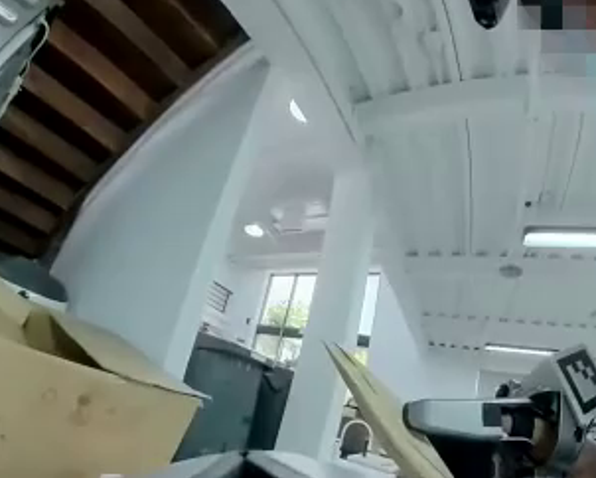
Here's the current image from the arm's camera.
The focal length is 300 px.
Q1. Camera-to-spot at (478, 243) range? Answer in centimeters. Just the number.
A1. 282

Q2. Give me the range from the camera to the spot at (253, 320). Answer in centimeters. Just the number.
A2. 533

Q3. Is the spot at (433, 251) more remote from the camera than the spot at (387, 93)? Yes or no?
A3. yes

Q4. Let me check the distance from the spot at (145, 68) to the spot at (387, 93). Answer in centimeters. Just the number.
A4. 138

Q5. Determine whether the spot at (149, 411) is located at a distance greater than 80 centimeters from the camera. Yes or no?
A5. no

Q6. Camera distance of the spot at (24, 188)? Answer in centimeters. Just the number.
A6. 142

